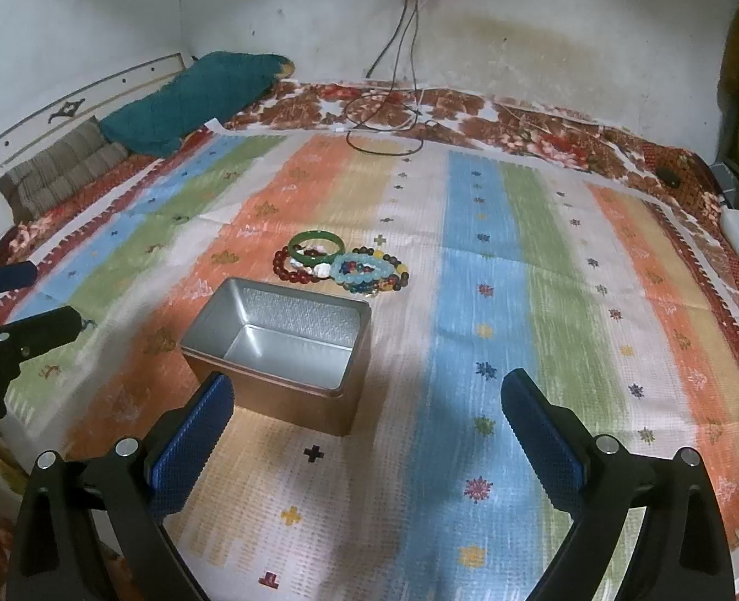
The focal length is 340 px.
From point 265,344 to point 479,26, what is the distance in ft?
3.44

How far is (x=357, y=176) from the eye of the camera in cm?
58.5

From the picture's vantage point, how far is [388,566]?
17.7 centimetres

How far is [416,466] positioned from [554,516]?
0.12m

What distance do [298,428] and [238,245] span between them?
275mm

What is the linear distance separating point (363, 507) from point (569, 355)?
25.9 cm

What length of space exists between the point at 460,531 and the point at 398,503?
52mm

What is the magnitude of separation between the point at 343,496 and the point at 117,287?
1.262 feet

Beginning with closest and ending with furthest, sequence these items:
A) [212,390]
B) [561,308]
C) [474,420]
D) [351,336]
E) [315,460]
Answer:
1. [212,390]
2. [315,460]
3. [474,420]
4. [351,336]
5. [561,308]

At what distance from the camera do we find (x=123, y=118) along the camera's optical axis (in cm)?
67.7

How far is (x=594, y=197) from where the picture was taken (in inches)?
23.44

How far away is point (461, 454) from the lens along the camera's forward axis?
247 mm

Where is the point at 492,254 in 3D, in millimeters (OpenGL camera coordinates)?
(165, 60, -432)

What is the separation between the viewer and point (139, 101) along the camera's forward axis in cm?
70.6

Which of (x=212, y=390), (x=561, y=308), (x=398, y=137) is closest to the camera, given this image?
(x=212, y=390)

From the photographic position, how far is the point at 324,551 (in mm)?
184

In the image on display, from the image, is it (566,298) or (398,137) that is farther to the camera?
(398,137)

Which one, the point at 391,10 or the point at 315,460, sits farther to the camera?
the point at 391,10

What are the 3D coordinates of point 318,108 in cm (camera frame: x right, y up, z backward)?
(-14.8, 55.0, -85.5)

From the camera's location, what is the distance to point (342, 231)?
1.508 feet

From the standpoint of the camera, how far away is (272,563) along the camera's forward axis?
0.17 m

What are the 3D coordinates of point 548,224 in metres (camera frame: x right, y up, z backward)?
(0.301, 0.125, -0.503)

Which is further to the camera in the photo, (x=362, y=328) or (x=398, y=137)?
(x=398, y=137)
